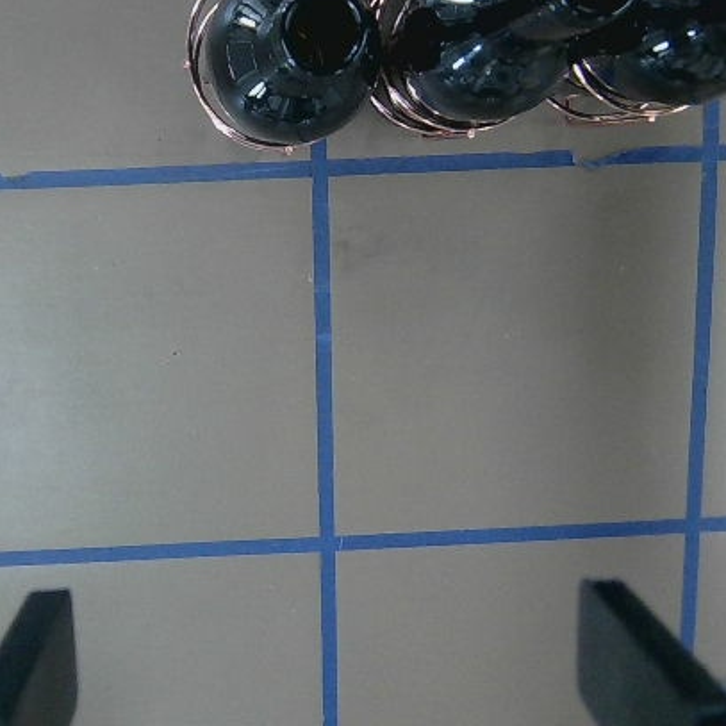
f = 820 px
| the bottles @ column 280, row 40 fingertip range | 15 cm |
